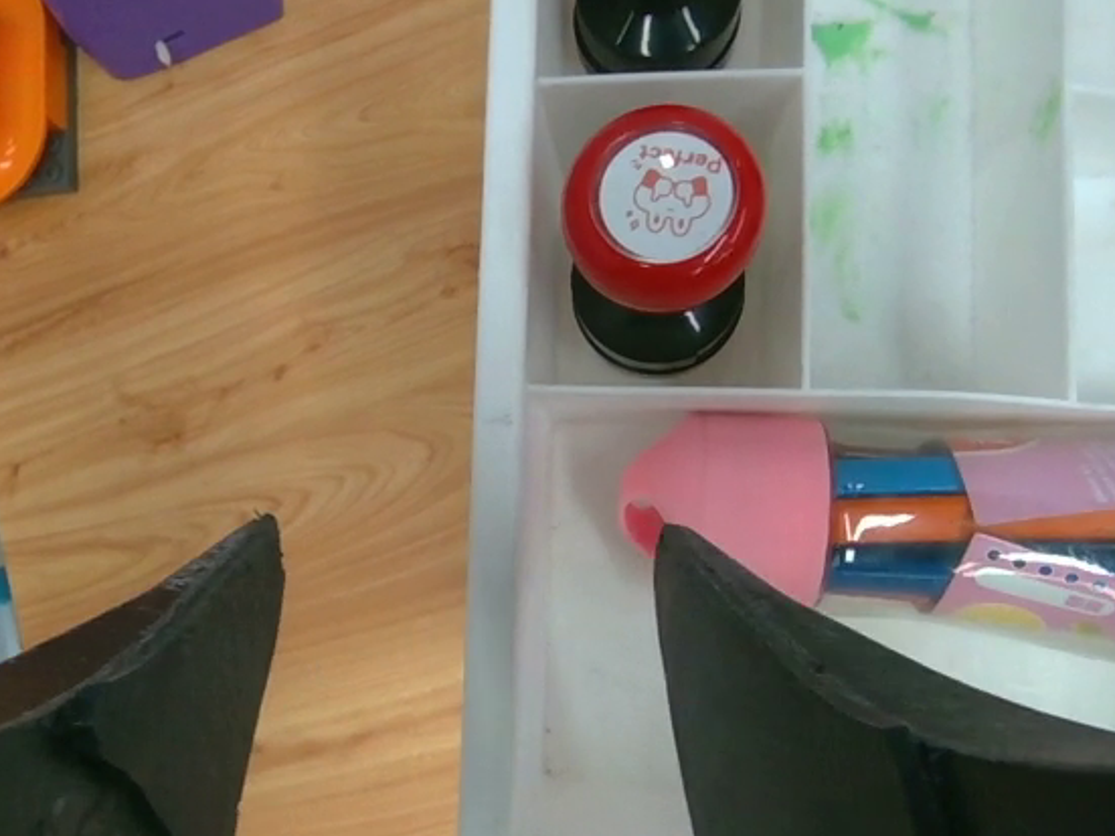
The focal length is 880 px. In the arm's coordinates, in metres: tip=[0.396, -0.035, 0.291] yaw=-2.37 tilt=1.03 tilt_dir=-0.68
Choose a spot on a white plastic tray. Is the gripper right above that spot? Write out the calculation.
White plastic tray: at (1037, 256)
Where the gripper would land: (488, 539)
Error right in the image: about 0.114 m
Error up in the image: about 0.061 m
Image right, in the arm's axes = (cos(yaw), sin(yaw)) = (cos(-2.37), sin(-2.37)) = (-0.717, -0.697)
Image up, in the arm's axes = (-sin(yaw), cos(yaw)) = (0.697, -0.717)
Move = error right * image right + error up * image up = 0.114 * (-0.717, -0.697) + 0.061 * (0.697, -0.717) = (-0.039, -0.123) m
New position = tip + move = (0.396, -0.035) + (-0.039, -0.123) = (0.357, -0.158) m
Length of the move = sqrt((-0.039)^2 + (-0.123)^2) = 0.129 m
Lined up (within 0.02 m)? 0.129 >= 0.02, so no
